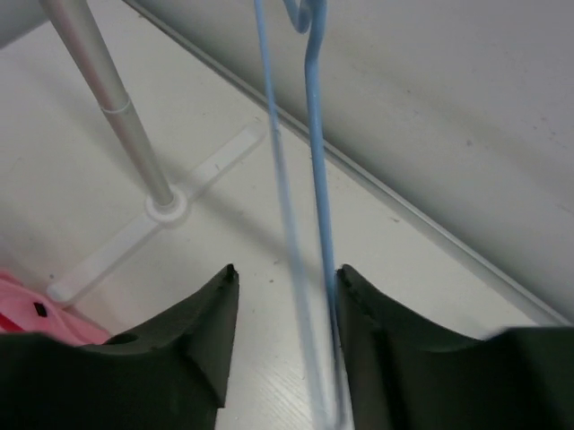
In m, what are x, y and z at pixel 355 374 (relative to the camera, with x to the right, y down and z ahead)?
(0.020, 0.048, 0.108)

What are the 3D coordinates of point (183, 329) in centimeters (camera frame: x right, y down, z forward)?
(-2.5, 2.6, 8.1)

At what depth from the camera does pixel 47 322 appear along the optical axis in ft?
1.210

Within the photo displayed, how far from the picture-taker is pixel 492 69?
14.28 inches

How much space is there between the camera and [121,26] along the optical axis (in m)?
0.593

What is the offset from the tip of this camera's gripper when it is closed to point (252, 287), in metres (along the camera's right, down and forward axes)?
(-0.051, 0.072, 0.335)

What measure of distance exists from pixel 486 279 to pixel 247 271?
0.369m

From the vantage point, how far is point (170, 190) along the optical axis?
1.579 feet

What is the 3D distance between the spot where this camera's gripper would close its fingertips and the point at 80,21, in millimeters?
169

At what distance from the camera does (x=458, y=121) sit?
16.93 inches

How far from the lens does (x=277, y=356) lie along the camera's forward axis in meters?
0.458

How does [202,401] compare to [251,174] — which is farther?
[251,174]

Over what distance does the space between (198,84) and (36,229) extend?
1.053ft

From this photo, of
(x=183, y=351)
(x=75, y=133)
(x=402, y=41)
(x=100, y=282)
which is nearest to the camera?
(x=183, y=351)

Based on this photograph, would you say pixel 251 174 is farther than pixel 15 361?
Yes

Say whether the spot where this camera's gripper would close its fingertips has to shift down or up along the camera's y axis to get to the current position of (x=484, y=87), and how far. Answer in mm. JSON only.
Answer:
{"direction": "up", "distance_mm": 165}

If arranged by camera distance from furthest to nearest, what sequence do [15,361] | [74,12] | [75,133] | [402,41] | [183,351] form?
[75,133] → [402,41] → [74,12] → [183,351] → [15,361]

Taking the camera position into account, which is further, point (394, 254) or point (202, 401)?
point (394, 254)

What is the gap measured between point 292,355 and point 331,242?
164mm

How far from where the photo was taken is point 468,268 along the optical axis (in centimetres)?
54.4

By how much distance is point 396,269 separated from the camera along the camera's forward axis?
1.715ft

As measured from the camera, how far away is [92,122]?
20.78 inches

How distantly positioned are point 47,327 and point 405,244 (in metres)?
0.471

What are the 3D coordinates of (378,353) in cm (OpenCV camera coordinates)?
(2.0, 3.1, 8.0)

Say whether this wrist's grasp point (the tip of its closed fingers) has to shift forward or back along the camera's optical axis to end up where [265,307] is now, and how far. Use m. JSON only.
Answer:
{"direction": "forward", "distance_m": 0.328}

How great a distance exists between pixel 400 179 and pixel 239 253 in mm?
280

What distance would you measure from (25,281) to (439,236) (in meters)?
0.590
